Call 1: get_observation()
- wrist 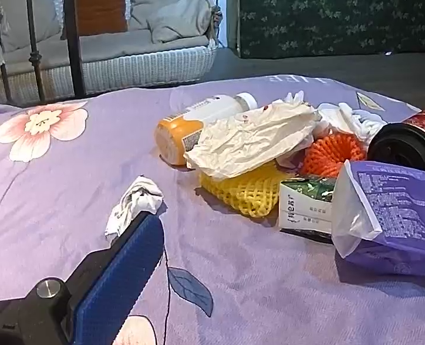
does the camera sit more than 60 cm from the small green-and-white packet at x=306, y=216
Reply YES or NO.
NO

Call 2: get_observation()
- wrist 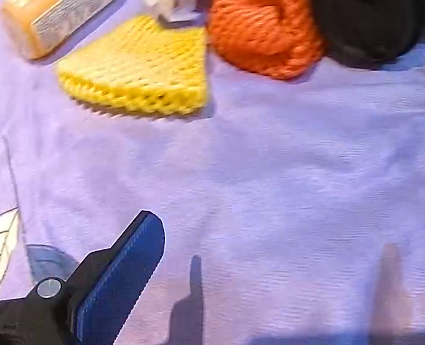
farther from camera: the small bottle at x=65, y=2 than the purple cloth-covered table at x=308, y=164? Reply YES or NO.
YES

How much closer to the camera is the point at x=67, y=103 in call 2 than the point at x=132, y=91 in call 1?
33.5 cm

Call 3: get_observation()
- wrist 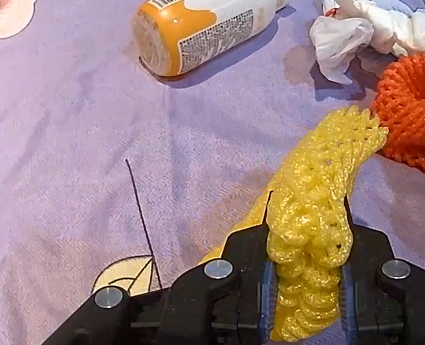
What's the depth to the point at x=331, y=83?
25.8 cm

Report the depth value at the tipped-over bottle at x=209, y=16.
22.8 cm

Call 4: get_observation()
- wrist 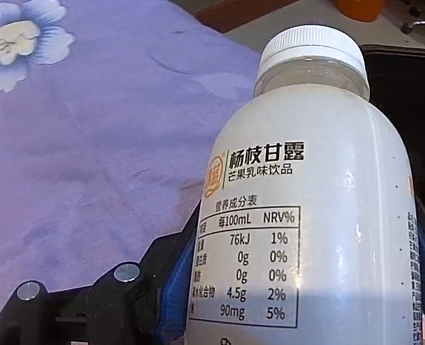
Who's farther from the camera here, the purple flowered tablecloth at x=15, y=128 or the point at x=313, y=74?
The purple flowered tablecloth at x=15, y=128

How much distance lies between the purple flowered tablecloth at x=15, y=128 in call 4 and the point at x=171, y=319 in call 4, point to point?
23.7 cm

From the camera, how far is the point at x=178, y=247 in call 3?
18.2 cm

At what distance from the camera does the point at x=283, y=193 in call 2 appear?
17.1 cm

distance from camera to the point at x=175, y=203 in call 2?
17.8 cm

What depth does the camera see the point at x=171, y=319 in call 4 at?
8.2 cm

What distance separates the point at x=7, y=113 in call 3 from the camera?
23.3 cm

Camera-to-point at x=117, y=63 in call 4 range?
29.3 cm

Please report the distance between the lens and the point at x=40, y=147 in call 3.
21.9 cm

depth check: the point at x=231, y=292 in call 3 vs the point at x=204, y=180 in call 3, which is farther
The point at x=204, y=180 in call 3

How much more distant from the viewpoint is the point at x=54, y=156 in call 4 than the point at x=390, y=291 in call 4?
16.5 cm

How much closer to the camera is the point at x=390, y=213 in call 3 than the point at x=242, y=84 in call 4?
7.2 cm

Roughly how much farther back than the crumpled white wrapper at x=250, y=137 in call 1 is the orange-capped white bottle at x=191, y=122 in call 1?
7.2 cm

